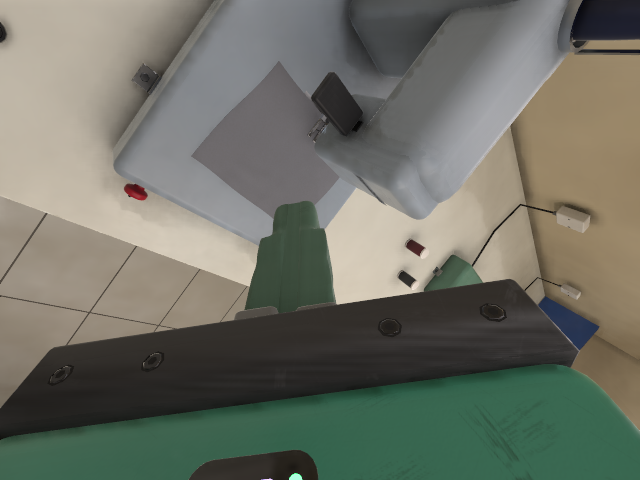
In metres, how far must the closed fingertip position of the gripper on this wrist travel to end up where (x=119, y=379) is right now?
0.105

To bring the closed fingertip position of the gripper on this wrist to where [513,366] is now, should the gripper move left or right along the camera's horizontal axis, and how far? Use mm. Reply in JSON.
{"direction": "right", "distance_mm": 45}

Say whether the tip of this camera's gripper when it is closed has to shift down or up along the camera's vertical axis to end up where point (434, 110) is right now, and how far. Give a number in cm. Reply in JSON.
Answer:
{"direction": "up", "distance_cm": 8.4}

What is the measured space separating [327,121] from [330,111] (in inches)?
4.69

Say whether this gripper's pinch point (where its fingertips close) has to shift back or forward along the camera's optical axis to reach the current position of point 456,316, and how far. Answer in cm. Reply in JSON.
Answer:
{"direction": "back", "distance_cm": 9.3}

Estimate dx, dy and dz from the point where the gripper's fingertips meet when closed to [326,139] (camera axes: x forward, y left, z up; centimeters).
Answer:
(13.5, -1.8, 8.9)

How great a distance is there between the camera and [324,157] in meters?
0.292

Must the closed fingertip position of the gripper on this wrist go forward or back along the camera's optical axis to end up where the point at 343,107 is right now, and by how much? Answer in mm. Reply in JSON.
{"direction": "forward", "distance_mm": 98}

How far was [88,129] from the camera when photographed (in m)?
0.328

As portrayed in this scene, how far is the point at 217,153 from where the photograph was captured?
0.342m

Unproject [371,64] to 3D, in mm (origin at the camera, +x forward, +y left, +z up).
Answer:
(394, -70, 239)

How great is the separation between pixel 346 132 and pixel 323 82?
0.047 metres

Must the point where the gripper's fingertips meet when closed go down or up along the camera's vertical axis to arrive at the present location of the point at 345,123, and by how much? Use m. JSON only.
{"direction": "up", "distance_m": 0.093}

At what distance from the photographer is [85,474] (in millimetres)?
45

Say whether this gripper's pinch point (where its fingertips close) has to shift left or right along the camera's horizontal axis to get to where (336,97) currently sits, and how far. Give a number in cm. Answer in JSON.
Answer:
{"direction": "right", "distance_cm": 2.5}

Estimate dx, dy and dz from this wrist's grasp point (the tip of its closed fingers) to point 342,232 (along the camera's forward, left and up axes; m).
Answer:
(0.479, -0.060, 0.006)

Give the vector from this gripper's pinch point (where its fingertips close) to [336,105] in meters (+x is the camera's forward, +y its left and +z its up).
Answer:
(0.093, -0.025, 0.103)

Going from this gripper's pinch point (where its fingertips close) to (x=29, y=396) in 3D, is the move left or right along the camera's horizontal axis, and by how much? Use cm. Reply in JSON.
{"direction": "left", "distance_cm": 4.8}

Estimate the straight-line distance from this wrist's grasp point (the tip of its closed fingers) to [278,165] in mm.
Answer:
259
